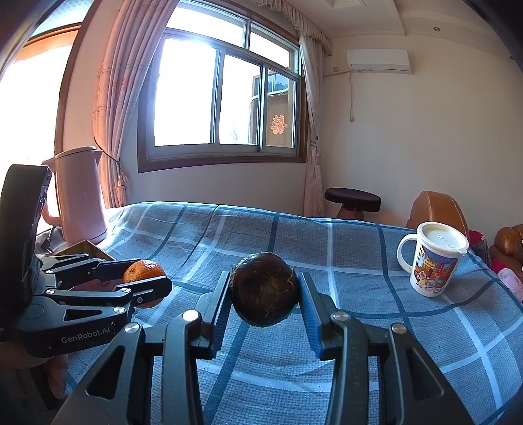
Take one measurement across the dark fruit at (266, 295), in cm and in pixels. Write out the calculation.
True size: about 4.2 cm
Opposite edges: (248, 255), (279, 322)
Apparent size = sqrt((279 - 248)^2 + (322 - 255)^2) = 74 px
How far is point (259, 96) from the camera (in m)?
1.630
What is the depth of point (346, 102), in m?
1.992
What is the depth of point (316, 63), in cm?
177.7
